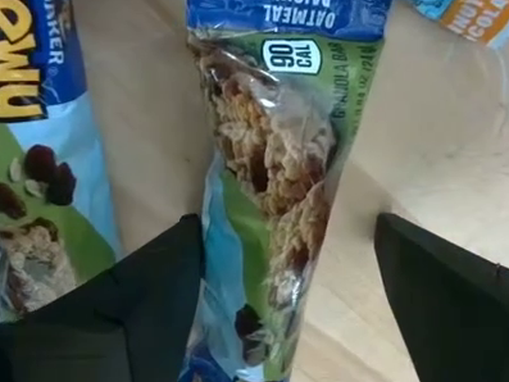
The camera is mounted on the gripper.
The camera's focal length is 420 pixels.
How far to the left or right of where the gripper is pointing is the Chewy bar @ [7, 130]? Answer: left by 0.057 m
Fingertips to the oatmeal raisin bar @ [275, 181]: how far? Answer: around 0.034 m
